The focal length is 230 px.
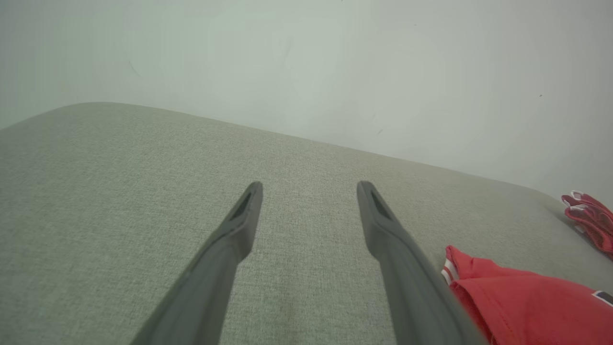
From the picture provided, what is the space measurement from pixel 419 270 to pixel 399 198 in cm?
26.8

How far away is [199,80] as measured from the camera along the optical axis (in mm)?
508

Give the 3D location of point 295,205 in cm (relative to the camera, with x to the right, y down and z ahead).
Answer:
(-1.3, 2.5, 25.0)

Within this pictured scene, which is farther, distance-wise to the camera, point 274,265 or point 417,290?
point 274,265

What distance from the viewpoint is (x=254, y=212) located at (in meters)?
0.09

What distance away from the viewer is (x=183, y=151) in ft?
0.94

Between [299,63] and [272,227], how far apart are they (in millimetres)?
419

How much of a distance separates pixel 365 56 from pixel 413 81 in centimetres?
13.4

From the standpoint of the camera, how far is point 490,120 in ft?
2.01

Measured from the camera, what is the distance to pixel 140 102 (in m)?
0.52

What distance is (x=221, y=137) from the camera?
13.61 inches

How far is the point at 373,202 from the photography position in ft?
0.30

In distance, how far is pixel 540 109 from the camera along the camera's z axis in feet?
1.98

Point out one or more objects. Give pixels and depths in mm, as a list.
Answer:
- jersey [527,302]: 170 mm

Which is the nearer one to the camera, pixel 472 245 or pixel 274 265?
pixel 274 265

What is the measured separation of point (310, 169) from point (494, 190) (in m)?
0.39

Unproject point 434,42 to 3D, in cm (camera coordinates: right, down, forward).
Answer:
(28.3, -31.1, 50.4)

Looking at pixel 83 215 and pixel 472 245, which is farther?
pixel 472 245
